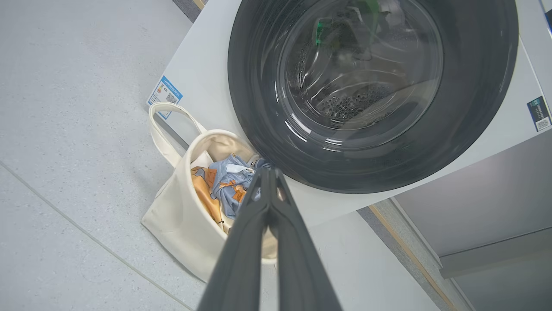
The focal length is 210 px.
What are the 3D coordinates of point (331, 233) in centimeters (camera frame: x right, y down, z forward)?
(26.6, 39.4, 100.4)

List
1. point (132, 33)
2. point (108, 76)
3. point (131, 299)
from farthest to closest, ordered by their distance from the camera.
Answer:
point (132, 33), point (108, 76), point (131, 299)

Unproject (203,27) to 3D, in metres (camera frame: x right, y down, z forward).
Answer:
(-0.151, -0.257, 0.440)

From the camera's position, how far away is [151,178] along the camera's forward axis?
52.4cm

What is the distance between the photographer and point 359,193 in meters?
0.486

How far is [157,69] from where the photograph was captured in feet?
2.374

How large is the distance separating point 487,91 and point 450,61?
3.01 inches

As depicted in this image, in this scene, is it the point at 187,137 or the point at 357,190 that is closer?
the point at 357,190

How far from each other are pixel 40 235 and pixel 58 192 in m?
0.081

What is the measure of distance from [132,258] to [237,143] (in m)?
0.330

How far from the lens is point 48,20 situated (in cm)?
52.7

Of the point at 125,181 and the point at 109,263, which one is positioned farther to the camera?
the point at 125,181

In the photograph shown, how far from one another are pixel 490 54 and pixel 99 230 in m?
0.749

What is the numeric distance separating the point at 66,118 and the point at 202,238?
1.352 feet

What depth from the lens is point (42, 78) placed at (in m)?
0.455

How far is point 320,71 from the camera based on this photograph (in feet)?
1.473

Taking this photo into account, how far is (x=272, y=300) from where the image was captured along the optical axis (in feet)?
1.908

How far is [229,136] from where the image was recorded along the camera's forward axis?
0.521m

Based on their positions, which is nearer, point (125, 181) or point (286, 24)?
point (286, 24)

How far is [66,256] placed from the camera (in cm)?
35.3

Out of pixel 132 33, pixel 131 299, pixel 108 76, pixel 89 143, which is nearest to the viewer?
pixel 131 299

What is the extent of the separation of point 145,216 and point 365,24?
58.1 cm

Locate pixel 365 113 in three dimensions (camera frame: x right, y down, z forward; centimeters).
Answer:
(19.6, -7.9, 45.7)
